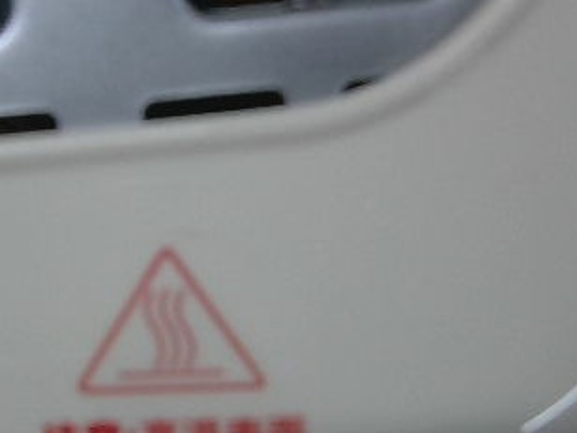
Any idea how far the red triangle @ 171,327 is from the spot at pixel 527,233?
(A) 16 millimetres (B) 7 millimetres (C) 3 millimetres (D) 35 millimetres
D
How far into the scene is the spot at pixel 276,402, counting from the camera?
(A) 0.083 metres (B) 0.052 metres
A
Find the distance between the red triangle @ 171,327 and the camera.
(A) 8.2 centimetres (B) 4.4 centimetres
A
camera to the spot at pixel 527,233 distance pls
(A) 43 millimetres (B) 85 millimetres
B
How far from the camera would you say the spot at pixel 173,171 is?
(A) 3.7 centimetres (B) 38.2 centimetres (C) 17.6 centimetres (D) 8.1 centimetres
D
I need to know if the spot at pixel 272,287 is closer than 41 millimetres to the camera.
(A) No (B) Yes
A
